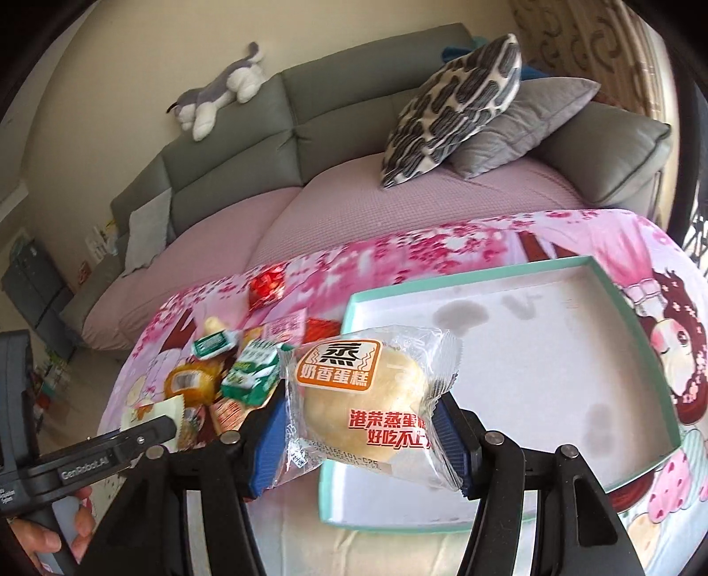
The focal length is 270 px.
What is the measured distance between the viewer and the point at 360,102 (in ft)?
2.544

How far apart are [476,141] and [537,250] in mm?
281

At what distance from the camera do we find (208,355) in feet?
1.030

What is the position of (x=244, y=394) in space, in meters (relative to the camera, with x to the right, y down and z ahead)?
(-0.108, 0.076, 0.232)

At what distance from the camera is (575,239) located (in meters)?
0.278

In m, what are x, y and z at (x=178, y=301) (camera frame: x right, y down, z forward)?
(-0.411, -0.026, 0.523)

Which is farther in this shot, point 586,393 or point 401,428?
point 586,393

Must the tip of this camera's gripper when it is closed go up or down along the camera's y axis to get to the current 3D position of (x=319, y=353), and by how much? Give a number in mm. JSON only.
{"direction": "up", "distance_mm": 20}

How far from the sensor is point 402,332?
11.4 cm

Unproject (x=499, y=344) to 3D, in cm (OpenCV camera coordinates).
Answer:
(13.2, 3.0, 23.1)

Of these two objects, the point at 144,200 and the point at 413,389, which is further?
the point at 144,200

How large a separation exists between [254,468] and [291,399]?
0.039 metres

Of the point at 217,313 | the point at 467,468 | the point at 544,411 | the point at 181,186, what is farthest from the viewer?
the point at 181,186

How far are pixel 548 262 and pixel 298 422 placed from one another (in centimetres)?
28.6

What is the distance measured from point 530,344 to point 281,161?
1029 mm

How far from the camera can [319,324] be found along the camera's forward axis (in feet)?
1.013

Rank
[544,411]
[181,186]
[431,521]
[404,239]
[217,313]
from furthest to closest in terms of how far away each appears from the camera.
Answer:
[181,186]
[217,313]
[404,239]
[544,411]
[431,521]

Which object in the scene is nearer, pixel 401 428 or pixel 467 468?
pixel 467 468

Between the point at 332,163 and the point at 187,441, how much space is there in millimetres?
935

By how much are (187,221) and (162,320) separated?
839 millimetres

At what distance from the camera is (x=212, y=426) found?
0.273 m

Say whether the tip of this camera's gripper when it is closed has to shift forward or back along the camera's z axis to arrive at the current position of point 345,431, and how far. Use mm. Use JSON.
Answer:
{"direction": "back", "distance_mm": 39}

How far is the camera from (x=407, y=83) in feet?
2.284

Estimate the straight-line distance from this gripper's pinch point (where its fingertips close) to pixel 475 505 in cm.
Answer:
13.4

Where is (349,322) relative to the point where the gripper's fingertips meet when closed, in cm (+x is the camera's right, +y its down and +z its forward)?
(-1.1, -2.6, 15.4)

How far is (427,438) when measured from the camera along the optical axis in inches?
3.46

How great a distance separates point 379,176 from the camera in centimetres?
58.0
